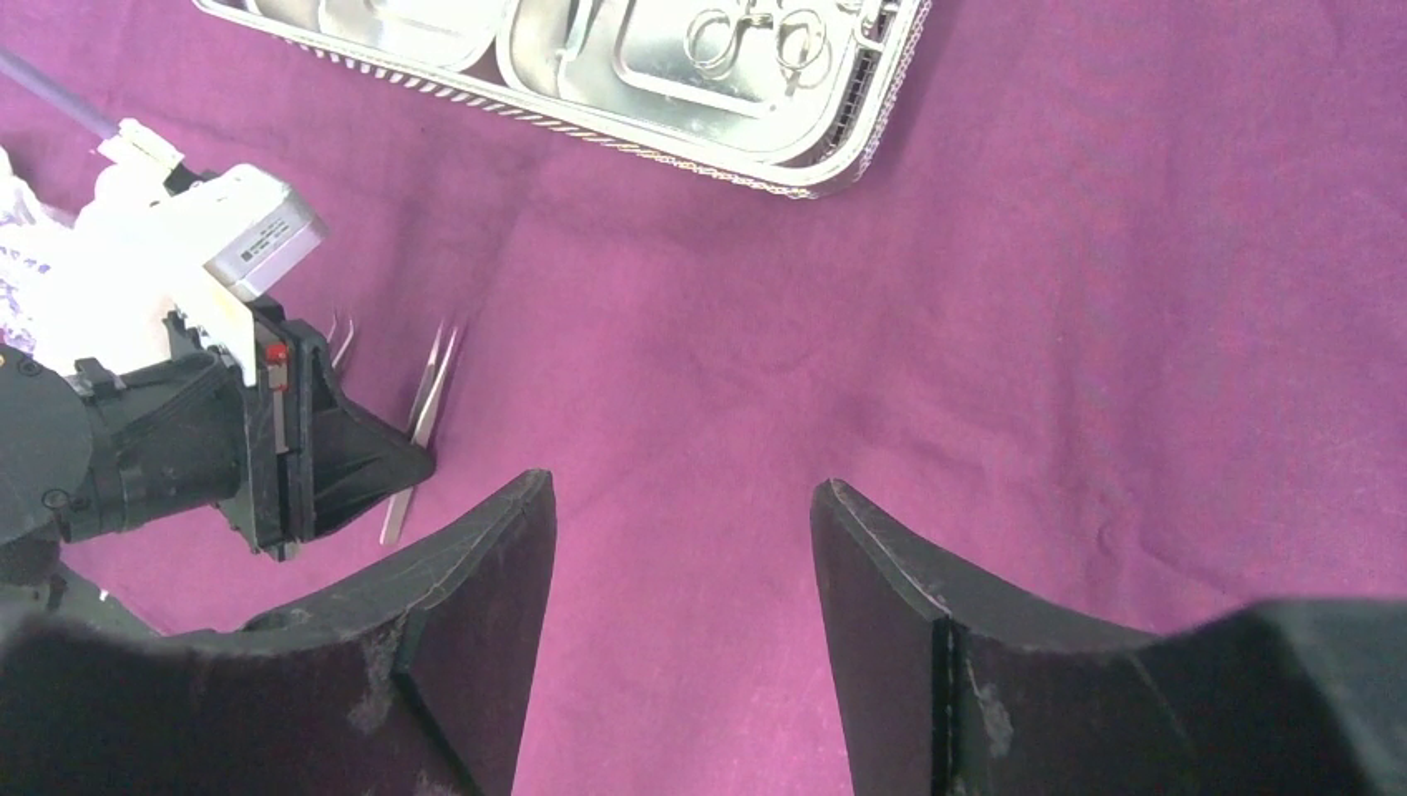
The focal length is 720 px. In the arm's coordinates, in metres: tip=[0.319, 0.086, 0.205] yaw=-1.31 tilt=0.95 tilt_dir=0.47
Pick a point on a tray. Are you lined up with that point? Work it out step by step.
Tray: pixel (813, 174)
Going straight down, the gripper lands at: (801, 463)
Offset right in the image ≈ 0.015 m
Offset up in the image ≈ 0.110 m
Image right, in the arm's axes = (cos(yaw), sin(yaw)) = (cos(-1.31), sin(-1.31)) = (0.258, -0.966)
Image up, in the arm's axes = (-sin(yaw), cos(yaw)) = (0.966, 0.258)
Move = offset right × image right + offset up × image up = 0.015 × (0.258, -0.966) + 0.110 × (0.966, 0.258) = (0.110, 0.014) m
Goal = tip + move = (0.319, 0.086) + (0.110, 0.014) = (0.429, 0.100) m
Length of the move = √(0.110² + 0.014²) = 0.111 m
Lined up (within 0.02 m)? 0.111 ≥ 0.02, so no
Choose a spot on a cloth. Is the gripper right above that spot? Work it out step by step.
Cloth: pixel (1062, 335)
Going straight down, the gripper lands at: (801, 463)
Offset right in the image ≈ 0.112 m
Offset up in the image ≈ 0.054 m
Image right, in the arm's axes = (cos(yaw), sin(yaw)) = (cos(-1.31), sin(-1.31)) = (0.258, -0.966)
Image up, in the arm's axes = (-sin(yaw), cos(yaw)) = (0.966, 0.258)
Move = offset right × image right + offset up × image up = 0.112 × (0.258, -0.966) + 0.054 × (0.966, 0.258) = (0.081, -0.094) m
Goal = tip + move = (0.319, 0.086) + (0.081, -0.094) = (0.400, -0.008) m
Length of the move = √(0.081² + (-0.094)²) = 0.124 m
Lined up (within 0.02 m)? 0.124 ≥ 0.02, so no
